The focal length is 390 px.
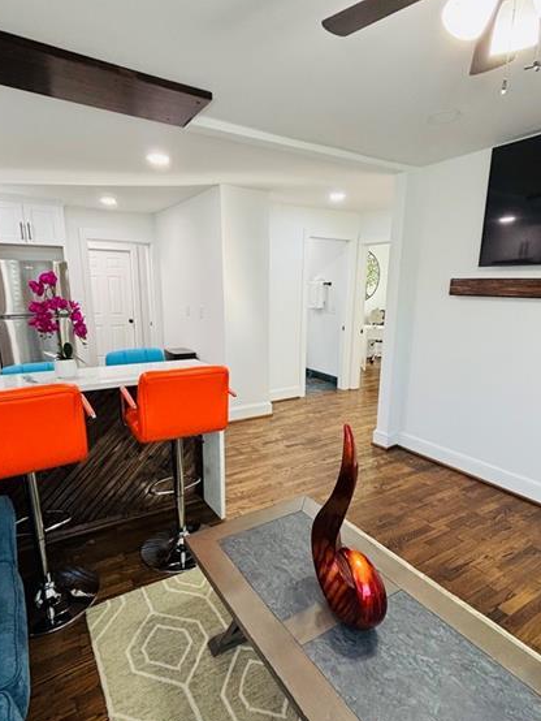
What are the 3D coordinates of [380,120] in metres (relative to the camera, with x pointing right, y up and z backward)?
(0.65, 1.39, -2.38)

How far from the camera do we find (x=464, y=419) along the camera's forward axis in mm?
3182

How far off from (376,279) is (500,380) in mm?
5017

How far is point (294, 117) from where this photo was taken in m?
2.38

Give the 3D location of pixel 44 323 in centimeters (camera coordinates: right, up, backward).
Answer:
(-113, 18, -199)

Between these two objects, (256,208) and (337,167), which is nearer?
(337,167)

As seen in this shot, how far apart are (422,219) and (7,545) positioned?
11.7ft

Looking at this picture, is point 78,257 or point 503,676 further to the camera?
point 78,257

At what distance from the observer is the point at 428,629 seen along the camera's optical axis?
45.4 inches

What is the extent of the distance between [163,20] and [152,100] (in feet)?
1.85

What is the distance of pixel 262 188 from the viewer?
4144mm

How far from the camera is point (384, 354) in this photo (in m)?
3.64

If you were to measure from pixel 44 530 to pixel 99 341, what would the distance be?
4.40m

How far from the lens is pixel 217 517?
2.55m

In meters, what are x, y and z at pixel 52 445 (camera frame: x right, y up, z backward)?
(-0.93, -0.37, -1.65)

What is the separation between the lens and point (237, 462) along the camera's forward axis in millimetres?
3389

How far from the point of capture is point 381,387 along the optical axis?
3717 mm

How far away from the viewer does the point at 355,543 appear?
154cm

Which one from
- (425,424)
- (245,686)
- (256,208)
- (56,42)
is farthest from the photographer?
(256,208)

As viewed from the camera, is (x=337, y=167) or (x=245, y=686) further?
(x=337, y=167)

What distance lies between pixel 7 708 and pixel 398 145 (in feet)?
11.1

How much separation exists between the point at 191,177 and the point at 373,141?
1815mm

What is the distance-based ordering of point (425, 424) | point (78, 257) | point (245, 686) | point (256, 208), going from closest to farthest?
point (245, 686) < point (425, 424) < point (256, 208) < point (78, 257)
